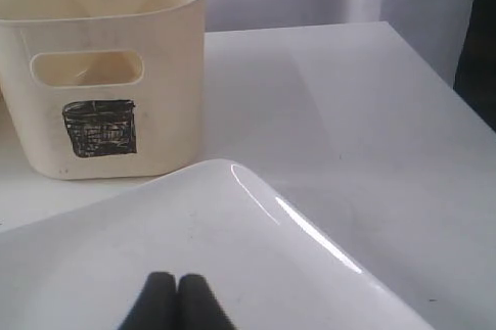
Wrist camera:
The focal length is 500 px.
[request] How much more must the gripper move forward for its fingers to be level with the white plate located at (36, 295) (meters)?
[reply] ~0.176 m
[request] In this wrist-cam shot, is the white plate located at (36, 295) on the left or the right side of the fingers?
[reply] left
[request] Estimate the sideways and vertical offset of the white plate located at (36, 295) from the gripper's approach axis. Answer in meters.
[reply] left by 0.086 m; down by 0.116 m
